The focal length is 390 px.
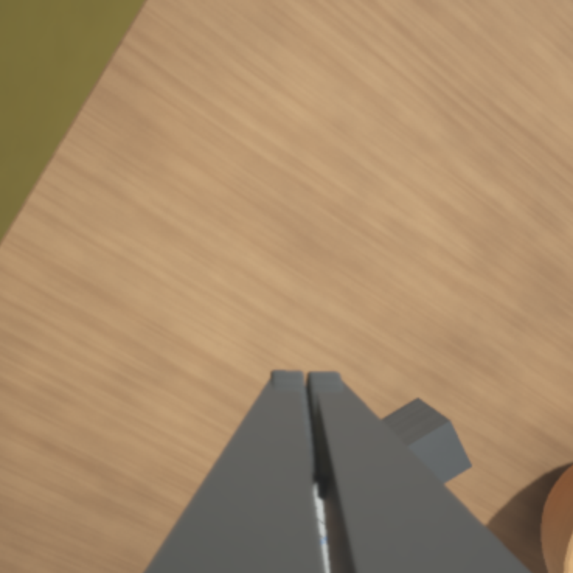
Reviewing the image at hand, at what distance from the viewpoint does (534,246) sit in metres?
0.258

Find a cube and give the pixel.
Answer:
(430, 438)

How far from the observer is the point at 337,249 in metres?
0.229

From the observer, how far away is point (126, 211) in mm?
199

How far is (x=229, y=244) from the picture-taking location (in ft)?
0.702

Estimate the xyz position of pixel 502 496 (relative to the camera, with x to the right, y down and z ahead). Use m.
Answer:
(0.141, 0.140, 0.276)

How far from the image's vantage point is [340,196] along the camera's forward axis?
0.740ft

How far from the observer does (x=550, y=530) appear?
0.818ft

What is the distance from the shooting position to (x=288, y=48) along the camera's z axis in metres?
0.209

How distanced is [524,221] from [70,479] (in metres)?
0.307

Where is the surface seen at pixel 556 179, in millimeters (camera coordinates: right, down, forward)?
(163, -66, 256)

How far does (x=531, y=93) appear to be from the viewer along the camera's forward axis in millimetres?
245
